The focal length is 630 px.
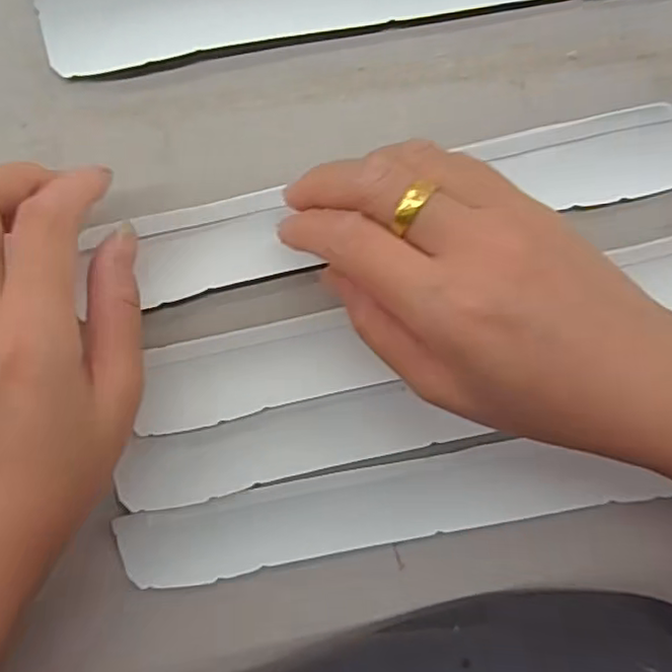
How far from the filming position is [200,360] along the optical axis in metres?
0.256

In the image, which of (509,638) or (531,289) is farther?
(509,638)

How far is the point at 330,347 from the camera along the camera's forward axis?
0.262 meters

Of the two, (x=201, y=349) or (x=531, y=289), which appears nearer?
(x=531, y=289)

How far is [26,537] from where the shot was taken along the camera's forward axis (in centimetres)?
19.4

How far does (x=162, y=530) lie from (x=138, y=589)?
0.095 ft

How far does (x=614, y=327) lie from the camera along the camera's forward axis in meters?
0.192

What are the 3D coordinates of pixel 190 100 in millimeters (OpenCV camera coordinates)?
(-58, -93, 235)

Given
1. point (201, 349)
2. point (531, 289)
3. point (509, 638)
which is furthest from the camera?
point (201, 349)

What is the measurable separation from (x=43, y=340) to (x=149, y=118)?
105mm

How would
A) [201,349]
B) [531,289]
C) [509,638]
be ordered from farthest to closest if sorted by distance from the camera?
1. [201,349]
2. [509,638]
3. [531,289]

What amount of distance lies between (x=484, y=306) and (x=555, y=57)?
129mm

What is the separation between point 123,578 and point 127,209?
156 mm

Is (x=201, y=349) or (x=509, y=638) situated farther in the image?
(x=201, y=349)

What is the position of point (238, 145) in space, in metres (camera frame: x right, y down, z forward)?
(-0.039, -0.077, 0.241)

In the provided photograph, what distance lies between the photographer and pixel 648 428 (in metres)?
0.199

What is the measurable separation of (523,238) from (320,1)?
0.404ft

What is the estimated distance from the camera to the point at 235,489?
0.875ft

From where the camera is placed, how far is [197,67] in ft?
0.761

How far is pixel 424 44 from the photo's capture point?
0.790 ft

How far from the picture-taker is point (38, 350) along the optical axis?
0.576 feet

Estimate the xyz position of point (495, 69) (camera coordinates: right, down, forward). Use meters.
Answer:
(0.063, -0.108, 0.247)

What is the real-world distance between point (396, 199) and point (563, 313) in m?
0.058
